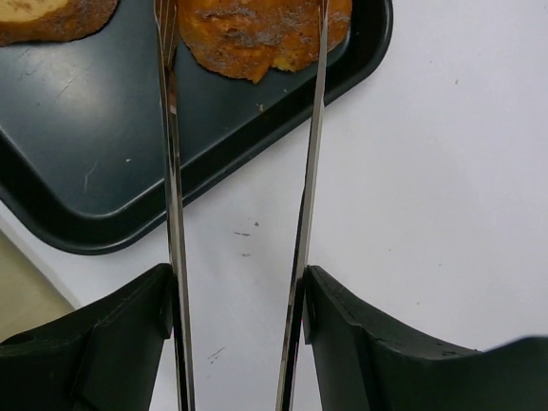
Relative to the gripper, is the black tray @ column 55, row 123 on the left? yes
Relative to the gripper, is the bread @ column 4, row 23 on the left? yes
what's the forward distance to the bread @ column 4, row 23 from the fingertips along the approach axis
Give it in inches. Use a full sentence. Looking down the gripper's axis, the fingertips are behind the bread @ column 4, row 23 by 3.7in.
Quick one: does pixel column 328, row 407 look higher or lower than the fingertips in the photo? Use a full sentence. In the photo, pixel column 328, row 407 appears lower than the fingertips.
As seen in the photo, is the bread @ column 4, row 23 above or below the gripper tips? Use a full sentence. In the photo, the bread @ column 4, row 23 is above the gripper tips.
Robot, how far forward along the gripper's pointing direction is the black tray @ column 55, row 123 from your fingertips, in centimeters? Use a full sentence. Measured along the approach axis, the fingertips are short of the black tray @ column 55, row 123 by 8.7cm.
